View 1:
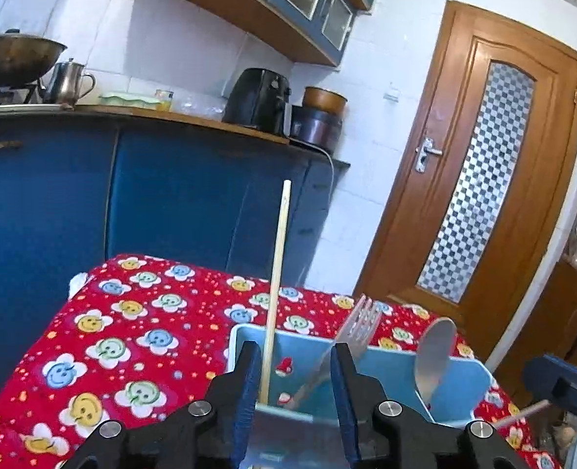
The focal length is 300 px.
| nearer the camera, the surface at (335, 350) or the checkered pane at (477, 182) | The surface at (335, 350) |
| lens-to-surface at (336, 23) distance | 129.4 cm |
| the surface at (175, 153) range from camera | 67.1 cm |
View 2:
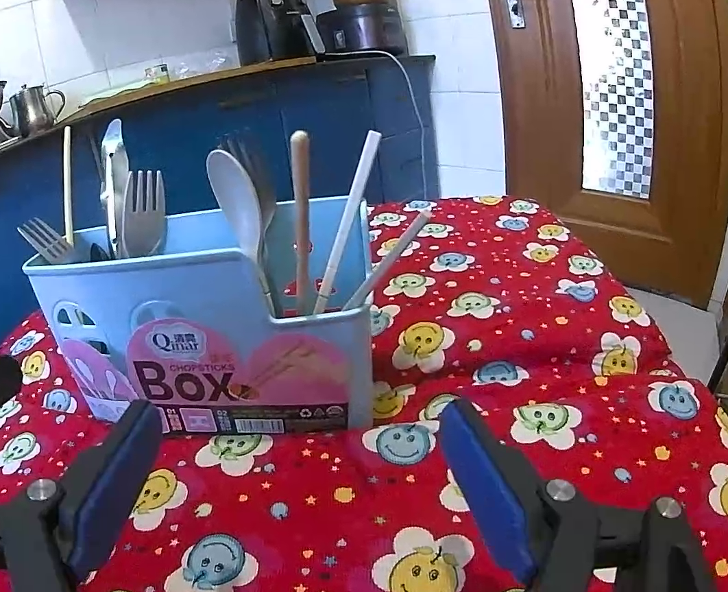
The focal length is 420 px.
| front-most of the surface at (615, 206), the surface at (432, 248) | The surface at (432, 248) |
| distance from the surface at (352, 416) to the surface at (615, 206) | 140.4 cm |
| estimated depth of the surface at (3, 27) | 65.6 cm |
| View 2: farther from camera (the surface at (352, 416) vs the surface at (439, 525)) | The surface at (352, 416) |
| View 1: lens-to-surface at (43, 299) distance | 47.1 cm |
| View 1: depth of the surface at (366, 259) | 157.0 cm |
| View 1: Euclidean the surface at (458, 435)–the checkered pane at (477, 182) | 150.7 cm |
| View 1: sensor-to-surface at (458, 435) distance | 5.7 cm |
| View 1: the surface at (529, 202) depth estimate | 112.1 cm |
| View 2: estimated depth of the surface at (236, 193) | 20.6 cm |
